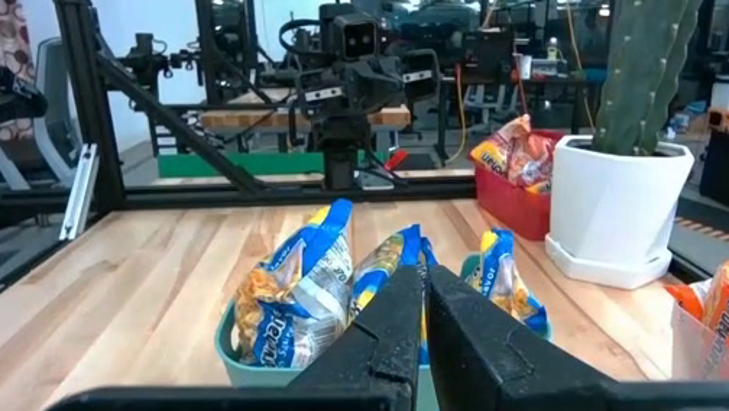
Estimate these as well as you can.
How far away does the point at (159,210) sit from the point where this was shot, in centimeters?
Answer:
About 71.9 cm
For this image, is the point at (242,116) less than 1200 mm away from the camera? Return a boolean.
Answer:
False
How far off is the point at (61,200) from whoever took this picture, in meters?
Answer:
About 0.719 m
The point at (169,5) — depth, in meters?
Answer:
About 3.633 m
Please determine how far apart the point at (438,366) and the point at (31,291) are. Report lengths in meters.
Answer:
About 0.523 m
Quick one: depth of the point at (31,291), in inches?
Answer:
About 18.8 in
